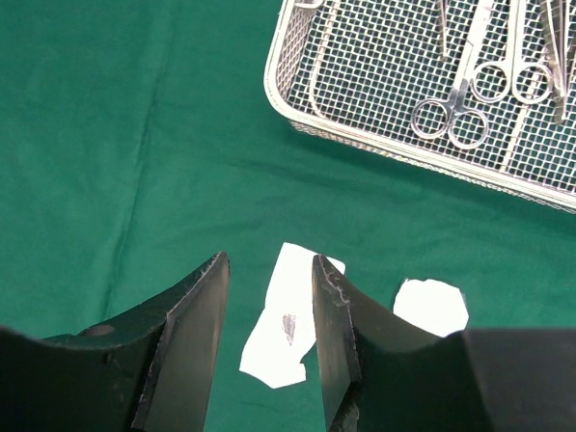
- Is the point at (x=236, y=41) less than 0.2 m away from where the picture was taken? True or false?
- False.
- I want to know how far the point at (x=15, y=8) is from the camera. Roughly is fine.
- 0.32 m.
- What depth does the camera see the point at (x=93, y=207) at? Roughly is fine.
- 0.31 m.
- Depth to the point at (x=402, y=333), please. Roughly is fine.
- 0.07 m.
